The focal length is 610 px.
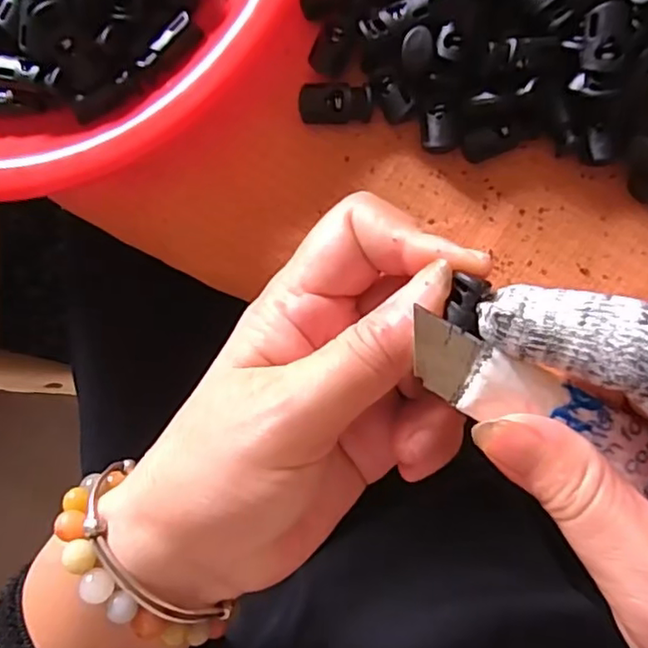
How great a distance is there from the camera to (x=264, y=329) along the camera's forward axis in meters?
0.17

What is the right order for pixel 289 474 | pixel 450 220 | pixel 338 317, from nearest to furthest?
pixel 289 474 < pixel 338 317 < pixel 450 220

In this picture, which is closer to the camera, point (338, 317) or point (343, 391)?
point (343, 391)

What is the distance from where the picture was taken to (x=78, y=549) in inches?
6.77

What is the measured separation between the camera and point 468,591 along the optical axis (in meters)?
0.28

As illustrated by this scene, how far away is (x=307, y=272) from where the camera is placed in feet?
0.57

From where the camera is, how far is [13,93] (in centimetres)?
23.6

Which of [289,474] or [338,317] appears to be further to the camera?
[338,317]

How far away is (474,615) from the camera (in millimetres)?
267

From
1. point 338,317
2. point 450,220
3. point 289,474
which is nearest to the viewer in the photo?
point 289,474

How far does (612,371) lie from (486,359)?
0.03 m

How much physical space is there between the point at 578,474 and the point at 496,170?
129 millimetres

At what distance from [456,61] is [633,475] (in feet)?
0.48

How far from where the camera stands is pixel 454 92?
22.5 centimetres

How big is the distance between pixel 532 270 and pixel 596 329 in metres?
0.10

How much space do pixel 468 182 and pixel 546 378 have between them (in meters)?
0.10

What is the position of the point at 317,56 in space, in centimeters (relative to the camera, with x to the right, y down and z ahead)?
(-0.3, -9.6, 23.3)

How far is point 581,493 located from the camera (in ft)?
0.49

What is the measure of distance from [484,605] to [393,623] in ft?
0.14

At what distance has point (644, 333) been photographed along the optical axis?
0.461ft

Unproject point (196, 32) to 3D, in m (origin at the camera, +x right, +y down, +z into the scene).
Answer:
(-0.048, -0.107, 0.234)

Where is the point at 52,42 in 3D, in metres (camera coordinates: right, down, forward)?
(-0.095, -0.097, 0.215)
